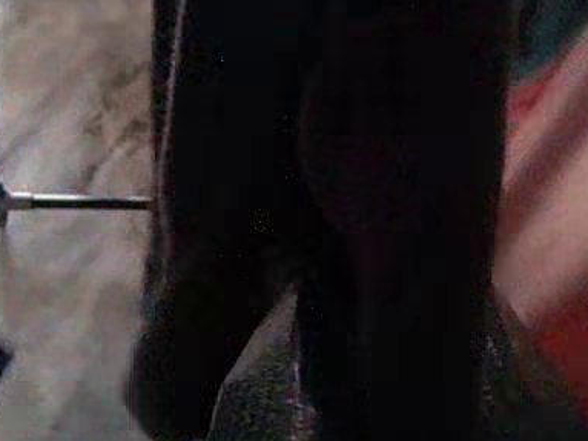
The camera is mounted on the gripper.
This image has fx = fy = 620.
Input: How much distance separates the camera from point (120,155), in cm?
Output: Roughly 93.4cm
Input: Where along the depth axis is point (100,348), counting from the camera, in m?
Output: Roughly 0.772m
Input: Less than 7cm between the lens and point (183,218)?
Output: No
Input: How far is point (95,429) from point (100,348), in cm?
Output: Roughly 9.8cm
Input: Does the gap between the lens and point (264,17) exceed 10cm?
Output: No
